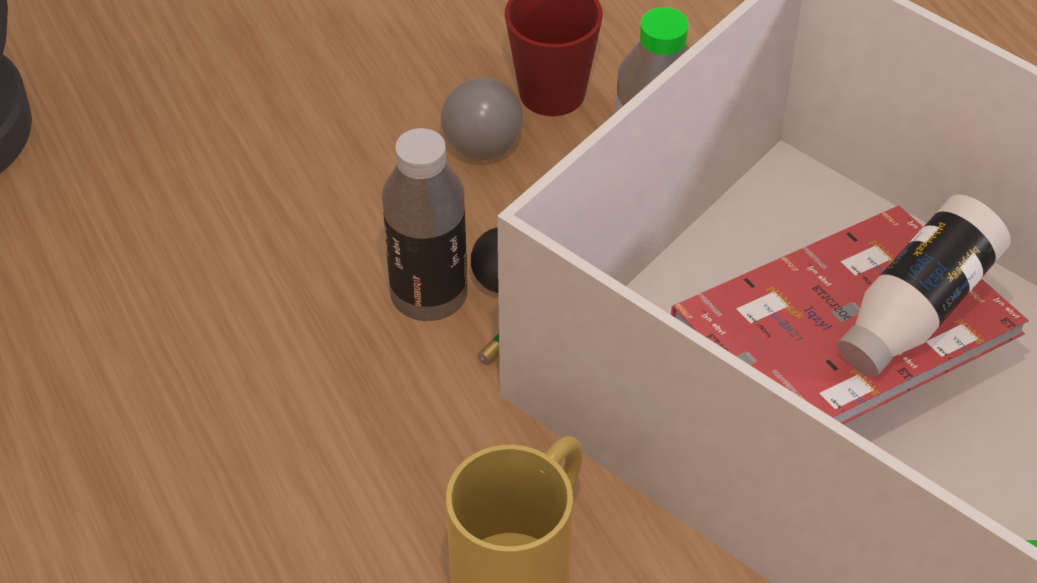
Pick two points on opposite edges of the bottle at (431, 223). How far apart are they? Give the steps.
Real size ≈ 4.9 cm
Edge pixels: (384, 226), (464, 222)
Size in the image = sqrt((464 - 384)^2 + (226 - 222)^2) = 80 px
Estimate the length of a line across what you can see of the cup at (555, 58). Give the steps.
Real size ≈ 5.5 cm
Edge pixels: (512, 58), (592, 58)
Size in the image = 592 - 512 = 80 px
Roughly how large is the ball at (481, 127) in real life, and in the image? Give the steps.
Real size ≈ 5.6 cm
Edge pixels: (481, 78), (481, 160)
Size in the image = 160 - 78 = 82 px
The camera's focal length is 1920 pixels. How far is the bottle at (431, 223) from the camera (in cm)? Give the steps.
Distance = focal length * real size / size in the image = 1920 * 4.9 / 80 = 117.6 cm
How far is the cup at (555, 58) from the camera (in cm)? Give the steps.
Distance = focal length * real size / size in the image = 1920 * 5.5 / 80 = 132.0 cm
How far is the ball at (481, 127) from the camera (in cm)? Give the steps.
Distance = focal length * real size / size in the image = 1920 * 5.6 / 82 = 131.1 cm
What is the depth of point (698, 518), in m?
1.131
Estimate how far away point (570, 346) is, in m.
1.109
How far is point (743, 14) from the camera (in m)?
1.181
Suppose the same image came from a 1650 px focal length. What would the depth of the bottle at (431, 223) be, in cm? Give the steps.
Distance = focal length * real size / size in the image = 1650 * 4.9 / 80 = 101.1 cm
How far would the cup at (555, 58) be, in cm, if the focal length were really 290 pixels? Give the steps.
Distance = focal length * real size / size in the image = 290 * 5.5 / 80 = 19.9 cm
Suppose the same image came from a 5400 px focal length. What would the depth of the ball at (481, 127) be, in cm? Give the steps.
Distance = focal length * real size / size in the image = 5400 * 5.6 / 82 = 368.8 cm
